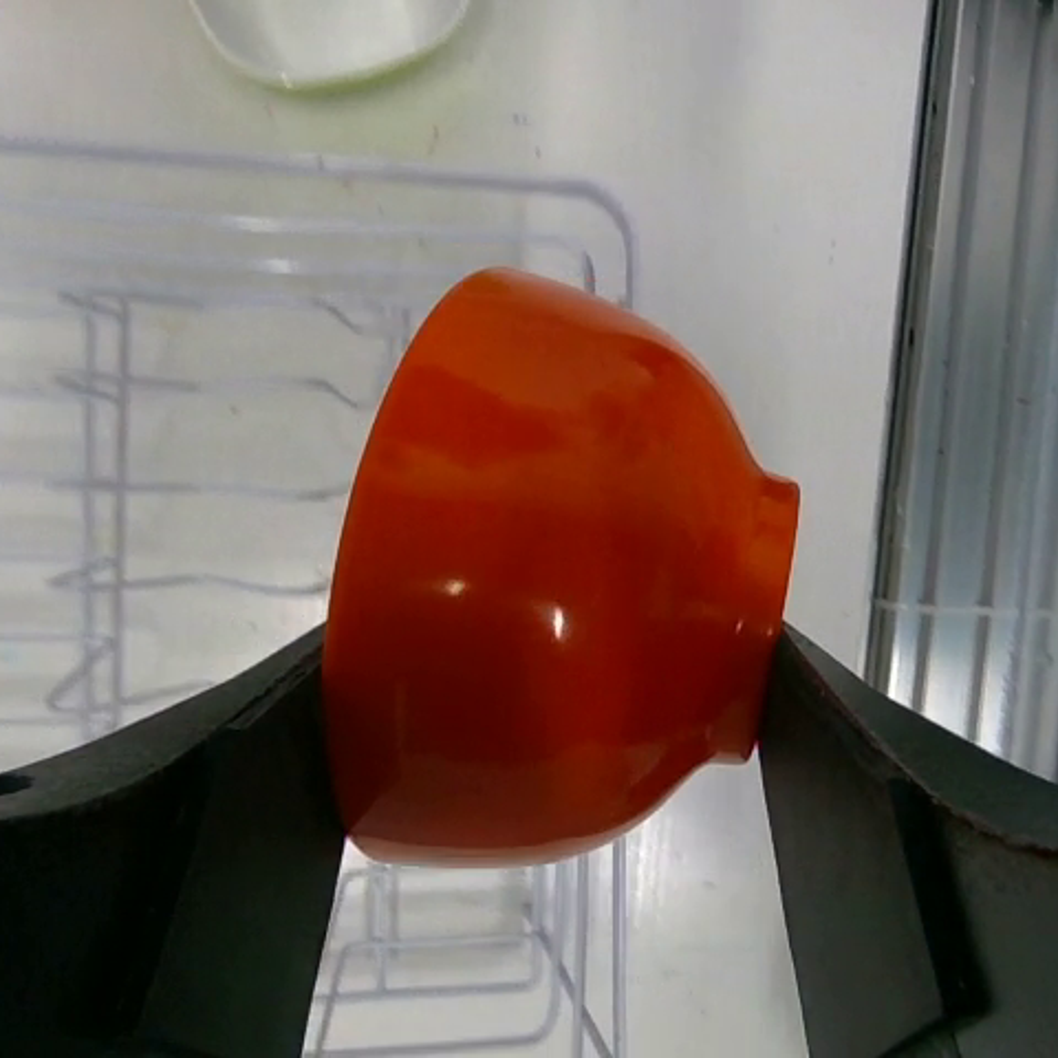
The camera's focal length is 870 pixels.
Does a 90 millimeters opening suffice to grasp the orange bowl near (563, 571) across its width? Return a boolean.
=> True
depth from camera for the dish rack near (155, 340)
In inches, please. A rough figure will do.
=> It's about 13 inches away.
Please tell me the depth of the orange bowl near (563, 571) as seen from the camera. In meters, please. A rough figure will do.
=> Roughly 0.11 meters from the viewpoint.
